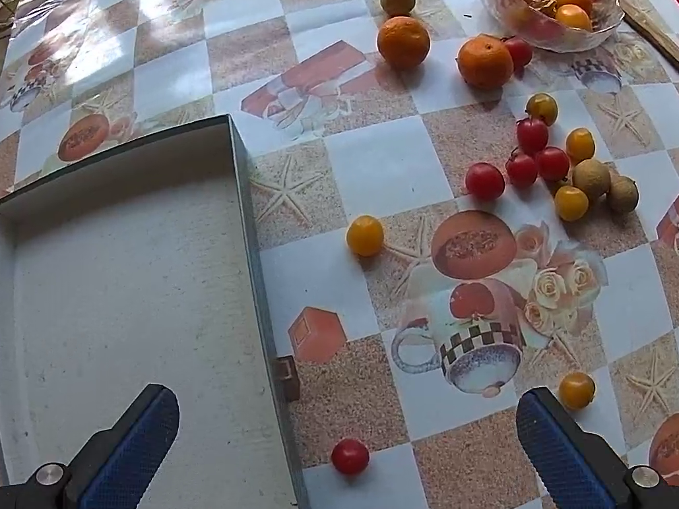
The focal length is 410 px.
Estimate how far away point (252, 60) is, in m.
0.270
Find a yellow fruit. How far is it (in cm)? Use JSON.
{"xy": [365, 235], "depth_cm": 22.0}
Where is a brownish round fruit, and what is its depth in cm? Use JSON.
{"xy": [577, 387], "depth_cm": 19.4}
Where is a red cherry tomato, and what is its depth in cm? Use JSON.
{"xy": [350, 455], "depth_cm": 19.4}
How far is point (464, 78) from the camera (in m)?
0.249
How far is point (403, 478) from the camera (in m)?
0.204
